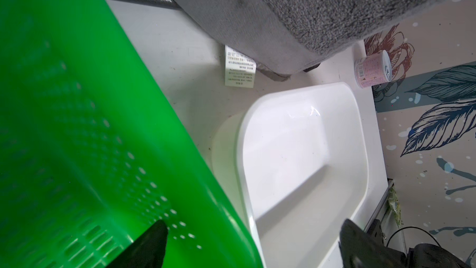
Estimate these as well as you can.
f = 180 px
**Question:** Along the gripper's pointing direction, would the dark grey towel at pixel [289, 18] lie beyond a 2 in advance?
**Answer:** yes

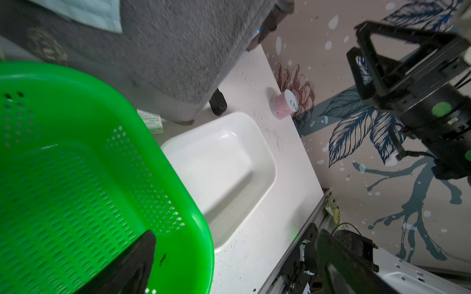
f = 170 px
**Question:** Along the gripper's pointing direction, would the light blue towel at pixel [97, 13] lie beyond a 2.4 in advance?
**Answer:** yes

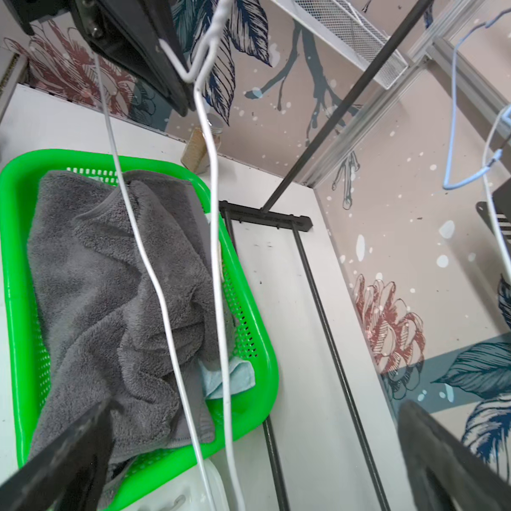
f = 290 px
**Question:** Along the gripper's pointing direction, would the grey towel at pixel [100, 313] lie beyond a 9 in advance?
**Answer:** no

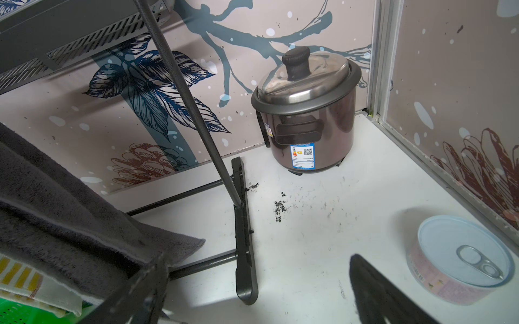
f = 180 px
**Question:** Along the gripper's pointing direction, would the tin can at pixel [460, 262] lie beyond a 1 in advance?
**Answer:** yes

